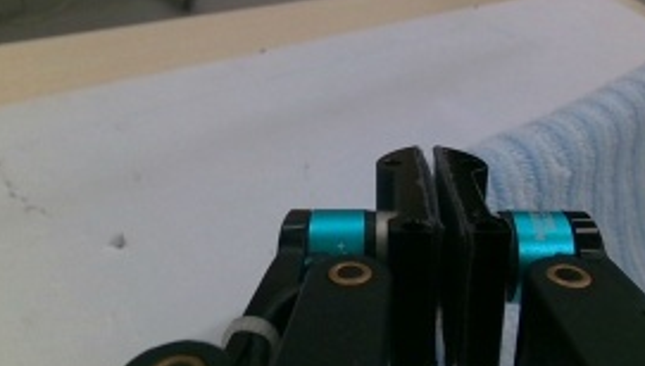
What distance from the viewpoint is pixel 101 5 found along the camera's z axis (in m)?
1.526

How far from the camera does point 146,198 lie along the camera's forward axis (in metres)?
0.213

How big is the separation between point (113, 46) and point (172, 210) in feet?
0.408

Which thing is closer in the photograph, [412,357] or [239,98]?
[412,357]

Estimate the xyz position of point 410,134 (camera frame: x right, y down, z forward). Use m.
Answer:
(0.047, -0.026, 0.270)

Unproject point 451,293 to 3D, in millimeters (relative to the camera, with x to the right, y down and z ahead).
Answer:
(21, 18, 82)

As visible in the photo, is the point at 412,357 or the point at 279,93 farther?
the point at 279,93

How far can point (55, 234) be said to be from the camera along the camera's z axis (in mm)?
195

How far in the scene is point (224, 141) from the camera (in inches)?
9.62

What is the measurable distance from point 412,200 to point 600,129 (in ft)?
0.512

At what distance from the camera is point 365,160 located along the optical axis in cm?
25.0

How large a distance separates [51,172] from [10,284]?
52 millimetres

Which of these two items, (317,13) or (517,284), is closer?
(517,284)

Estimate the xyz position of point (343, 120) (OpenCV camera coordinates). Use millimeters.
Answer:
(12, -33, 270)

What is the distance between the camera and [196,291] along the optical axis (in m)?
0.187

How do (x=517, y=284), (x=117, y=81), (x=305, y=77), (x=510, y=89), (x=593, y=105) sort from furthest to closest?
1. (x=510, y=89)
2. (x=305, y=77)
3. (x=117, y=81)
4. (x=593, y=105)
5. (x=517, y=284)

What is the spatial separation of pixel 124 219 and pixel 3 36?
140.3 cm

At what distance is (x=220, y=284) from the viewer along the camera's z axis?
190 millimetres

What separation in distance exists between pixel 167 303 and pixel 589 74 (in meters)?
0.329

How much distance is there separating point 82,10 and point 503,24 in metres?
1.411

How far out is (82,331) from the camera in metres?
0.171

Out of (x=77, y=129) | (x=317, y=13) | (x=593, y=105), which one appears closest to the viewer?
(x=593, y=105)

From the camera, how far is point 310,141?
0.834ft
